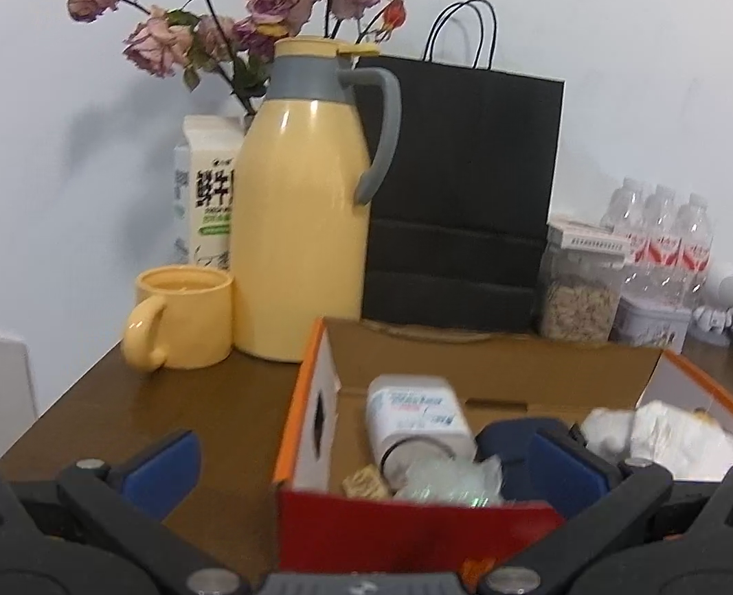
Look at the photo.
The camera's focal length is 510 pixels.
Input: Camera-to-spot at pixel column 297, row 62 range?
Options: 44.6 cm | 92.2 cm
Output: 44.6 cm
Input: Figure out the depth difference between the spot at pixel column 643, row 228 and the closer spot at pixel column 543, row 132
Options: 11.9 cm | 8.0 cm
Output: 11.9 cm
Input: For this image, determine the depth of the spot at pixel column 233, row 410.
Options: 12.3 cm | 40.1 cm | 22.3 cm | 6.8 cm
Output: 40.1 cm
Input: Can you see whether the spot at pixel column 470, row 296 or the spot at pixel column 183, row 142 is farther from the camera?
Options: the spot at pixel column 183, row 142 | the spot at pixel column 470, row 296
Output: the spot at pixel column 470, row 296
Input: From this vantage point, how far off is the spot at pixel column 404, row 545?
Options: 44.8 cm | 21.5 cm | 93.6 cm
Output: 21.5 cm
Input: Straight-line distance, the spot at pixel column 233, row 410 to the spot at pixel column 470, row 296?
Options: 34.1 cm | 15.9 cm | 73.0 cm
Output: 34.1 cm
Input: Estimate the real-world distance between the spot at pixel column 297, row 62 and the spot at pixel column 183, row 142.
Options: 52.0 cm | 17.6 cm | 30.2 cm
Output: 17.6 cm
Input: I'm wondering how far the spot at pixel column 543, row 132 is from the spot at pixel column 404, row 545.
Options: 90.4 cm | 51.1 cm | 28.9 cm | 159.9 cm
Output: 51.1 cm
